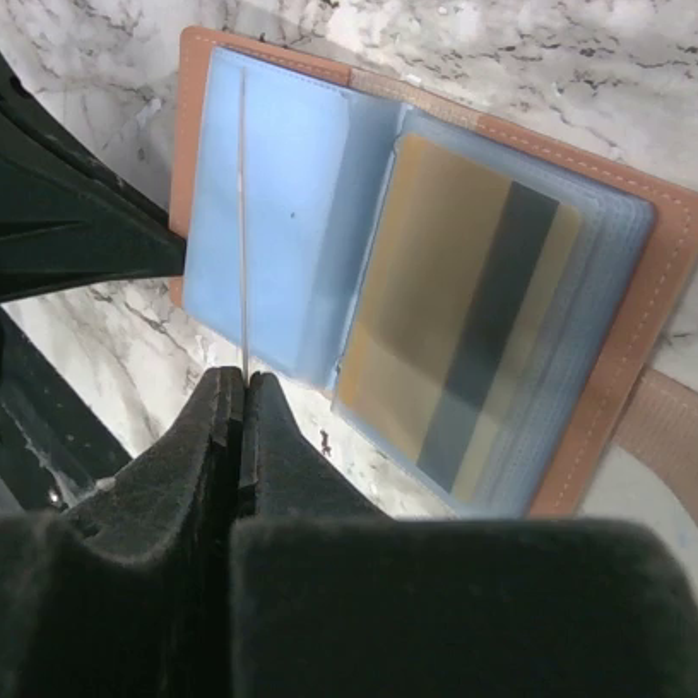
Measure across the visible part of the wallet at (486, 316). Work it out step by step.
True size ≈ 9.7 cm
Opposite edges: (424, 481), (553, 142)
Apparent size = √((553 − 424)² + (481 − 142)²) = 363 px
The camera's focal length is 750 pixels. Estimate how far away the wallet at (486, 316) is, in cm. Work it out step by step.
Distance = focal length × true size ÷ apparent size = 750 × 9.7 ÷ 363 = 20.0 cm
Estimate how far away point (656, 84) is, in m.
0.16
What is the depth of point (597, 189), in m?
0.16
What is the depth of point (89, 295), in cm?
36.0
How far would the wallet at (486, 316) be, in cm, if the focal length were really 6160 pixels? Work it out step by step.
Distance = focal length × true size ÷ apparent size = 6160 × 9.7 ÷ 363 = 164.6 cm
